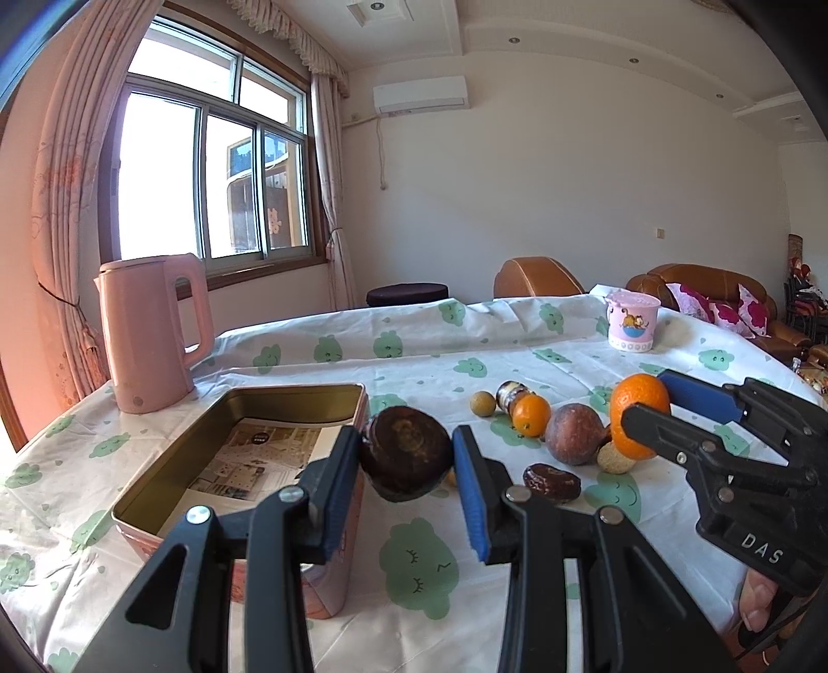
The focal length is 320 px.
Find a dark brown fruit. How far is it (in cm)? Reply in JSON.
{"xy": [405, 453], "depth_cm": 10.9}
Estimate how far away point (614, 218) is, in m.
2.092
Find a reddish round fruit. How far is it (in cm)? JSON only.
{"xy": [575, 433], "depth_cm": 20.4}
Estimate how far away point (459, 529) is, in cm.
17.6
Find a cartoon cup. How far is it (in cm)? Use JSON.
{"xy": [633, 320], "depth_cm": 40.7}
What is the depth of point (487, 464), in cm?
9.6
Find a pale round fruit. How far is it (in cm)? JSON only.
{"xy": [484, 401], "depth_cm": 30.1}
